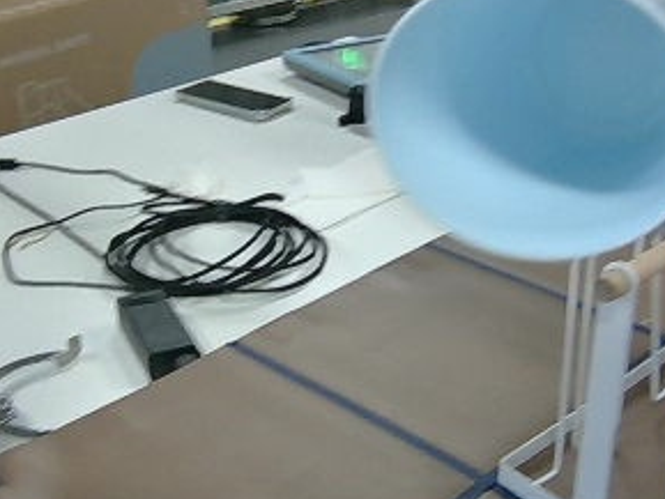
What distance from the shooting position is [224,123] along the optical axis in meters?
1.443

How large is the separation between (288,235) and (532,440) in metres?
0.493

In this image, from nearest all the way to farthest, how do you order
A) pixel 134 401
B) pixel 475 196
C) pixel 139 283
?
pixel 475 196 → pixel 134 401 → pixel 139 283

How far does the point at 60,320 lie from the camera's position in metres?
0.987

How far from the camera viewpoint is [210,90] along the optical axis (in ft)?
5.041

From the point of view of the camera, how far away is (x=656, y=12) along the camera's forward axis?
271mm

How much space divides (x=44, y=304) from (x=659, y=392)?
0.567 meters

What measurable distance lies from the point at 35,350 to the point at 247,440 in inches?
12.19

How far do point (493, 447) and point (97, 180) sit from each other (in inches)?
28.40

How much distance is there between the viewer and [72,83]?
121.98 inches

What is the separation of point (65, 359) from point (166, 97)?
69.4cm

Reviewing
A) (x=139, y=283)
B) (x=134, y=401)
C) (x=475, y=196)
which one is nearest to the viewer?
(x=475, y=196)

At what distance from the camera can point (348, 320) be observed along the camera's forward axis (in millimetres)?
846

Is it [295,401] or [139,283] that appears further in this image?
[139,283]

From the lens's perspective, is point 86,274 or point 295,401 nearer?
point 295,401

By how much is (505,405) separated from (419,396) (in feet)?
0.195

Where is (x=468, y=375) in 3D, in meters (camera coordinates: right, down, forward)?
(0.099, 0.092, 0.779)

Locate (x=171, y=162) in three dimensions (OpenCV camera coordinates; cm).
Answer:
(-20.0, -10.9, 132.6)

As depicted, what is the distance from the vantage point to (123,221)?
1171 mm

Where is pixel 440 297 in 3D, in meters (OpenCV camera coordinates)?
(0.089, 0.040, 0.878)

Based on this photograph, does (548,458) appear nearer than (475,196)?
No

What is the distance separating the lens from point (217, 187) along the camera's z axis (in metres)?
1.255

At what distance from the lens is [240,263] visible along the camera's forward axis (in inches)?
42.09
